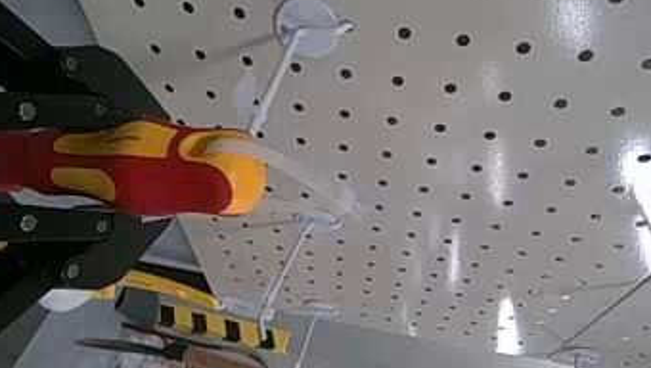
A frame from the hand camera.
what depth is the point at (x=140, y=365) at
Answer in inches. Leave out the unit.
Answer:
91.5
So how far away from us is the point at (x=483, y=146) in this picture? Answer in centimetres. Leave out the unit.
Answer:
24.7
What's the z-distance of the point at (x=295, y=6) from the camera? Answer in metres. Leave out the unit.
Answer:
0.205
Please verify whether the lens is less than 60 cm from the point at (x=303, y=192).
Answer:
yes
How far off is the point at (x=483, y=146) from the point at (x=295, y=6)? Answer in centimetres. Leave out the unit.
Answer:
13.5
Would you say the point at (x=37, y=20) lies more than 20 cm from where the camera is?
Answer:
yes
